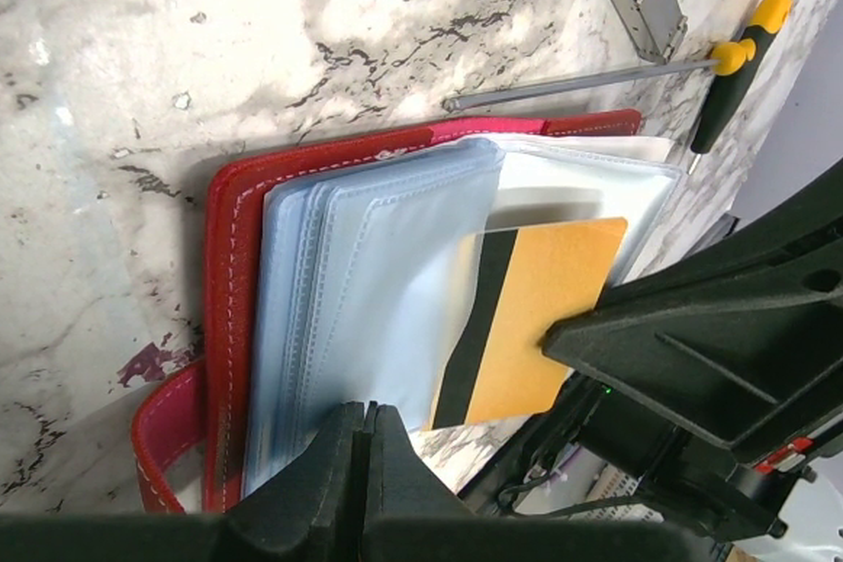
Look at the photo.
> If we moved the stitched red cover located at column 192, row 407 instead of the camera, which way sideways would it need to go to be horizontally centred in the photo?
right
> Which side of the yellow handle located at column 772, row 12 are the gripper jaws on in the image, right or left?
left
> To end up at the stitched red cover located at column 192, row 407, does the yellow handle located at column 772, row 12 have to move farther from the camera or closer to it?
closer
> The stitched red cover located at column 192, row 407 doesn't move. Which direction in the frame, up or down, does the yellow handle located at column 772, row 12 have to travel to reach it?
down
